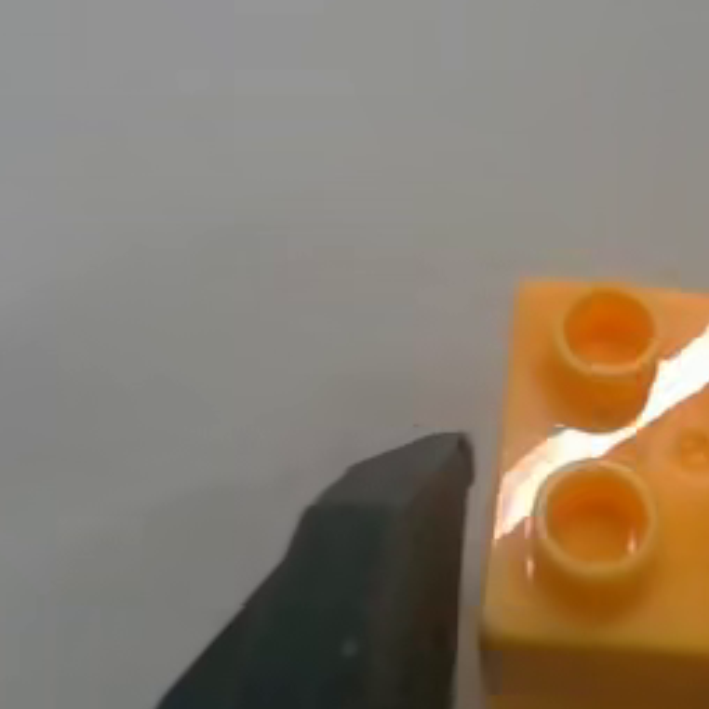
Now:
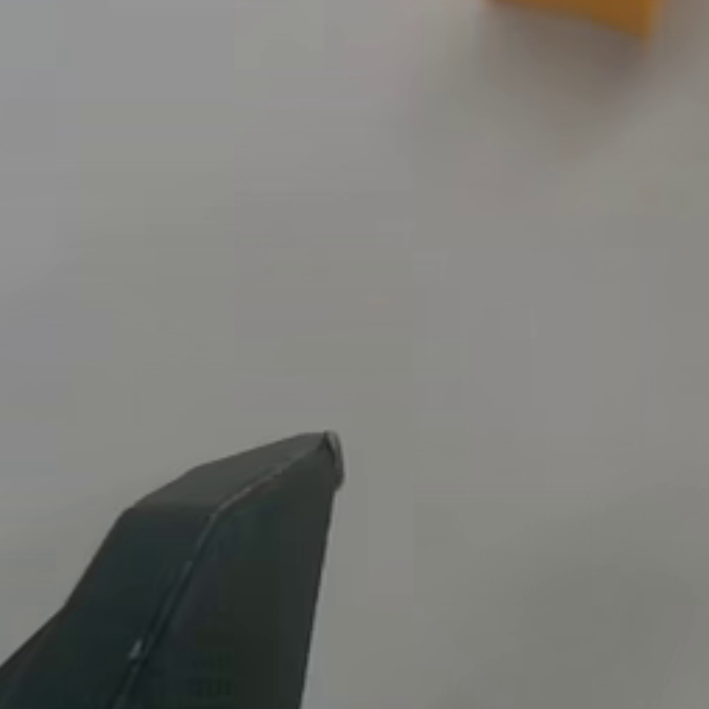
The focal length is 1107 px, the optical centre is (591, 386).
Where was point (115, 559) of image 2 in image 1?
on the gripper
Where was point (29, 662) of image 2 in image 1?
on the gripper
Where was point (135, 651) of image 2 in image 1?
on the gripper
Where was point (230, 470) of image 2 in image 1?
on the gripper
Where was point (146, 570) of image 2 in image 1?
on the gripper
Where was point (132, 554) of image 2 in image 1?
on the gripper
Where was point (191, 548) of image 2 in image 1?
on the gripper
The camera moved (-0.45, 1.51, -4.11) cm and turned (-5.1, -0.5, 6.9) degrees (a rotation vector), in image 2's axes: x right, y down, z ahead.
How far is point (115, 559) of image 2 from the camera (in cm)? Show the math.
Match in image 1: it moves with the camera, so can't triangulate
Estimated depth ~ 6.9 cm
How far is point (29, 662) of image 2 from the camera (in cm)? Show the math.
Match in image 1: it moves with the camera, so can't triangulate
Estimated depth ~ 6.2 cm
